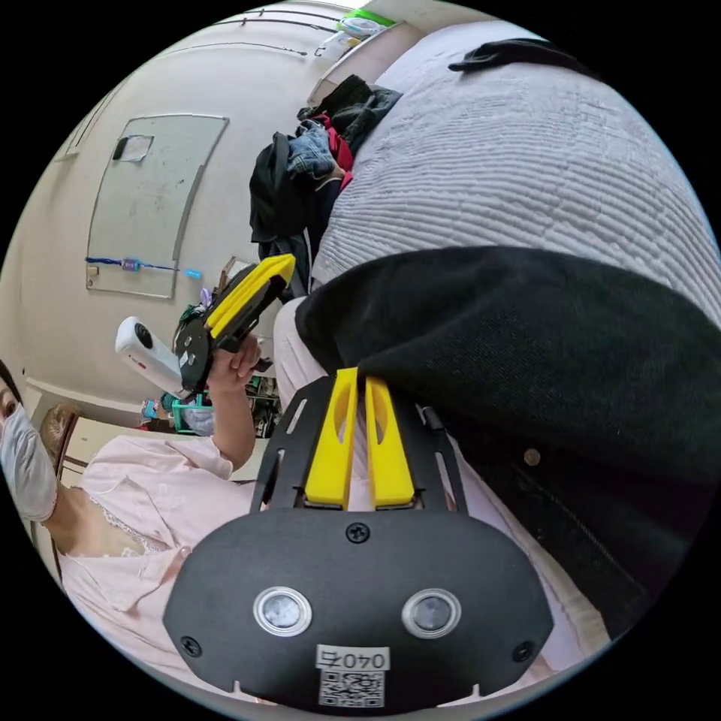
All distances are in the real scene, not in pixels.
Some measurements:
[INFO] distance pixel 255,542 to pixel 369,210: 12.8 inches
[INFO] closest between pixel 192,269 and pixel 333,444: pixel 333,444
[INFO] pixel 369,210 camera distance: 9.3 inches
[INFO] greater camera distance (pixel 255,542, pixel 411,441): pixel 411,441
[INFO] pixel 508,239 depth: 3.9 inches
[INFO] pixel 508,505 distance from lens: 3.3 inches
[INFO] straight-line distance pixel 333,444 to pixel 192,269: 61.3 inches
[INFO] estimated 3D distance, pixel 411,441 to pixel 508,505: 3.2 inches
